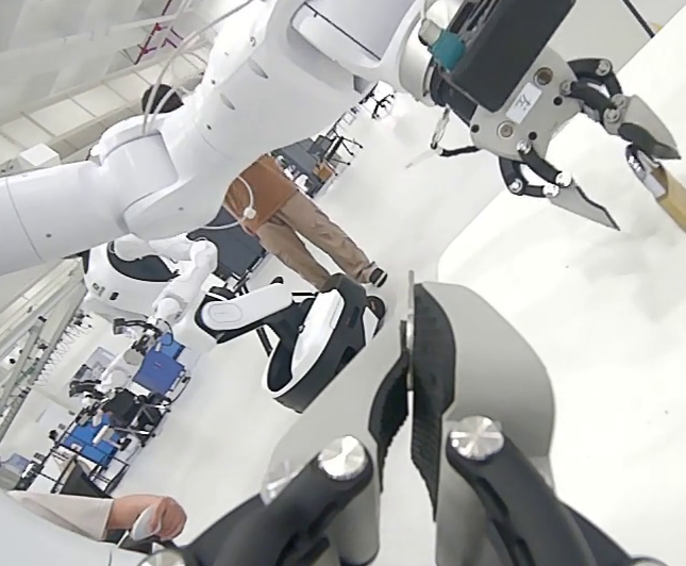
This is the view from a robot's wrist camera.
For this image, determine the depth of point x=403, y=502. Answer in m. 1.848 meters
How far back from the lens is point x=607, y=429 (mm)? 269 millimeters
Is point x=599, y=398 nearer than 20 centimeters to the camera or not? nope
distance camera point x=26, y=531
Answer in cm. 36.7 centimeters
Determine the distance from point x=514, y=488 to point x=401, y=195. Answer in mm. 4067 millimeters
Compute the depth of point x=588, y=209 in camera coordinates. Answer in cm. 33.3 centimeters
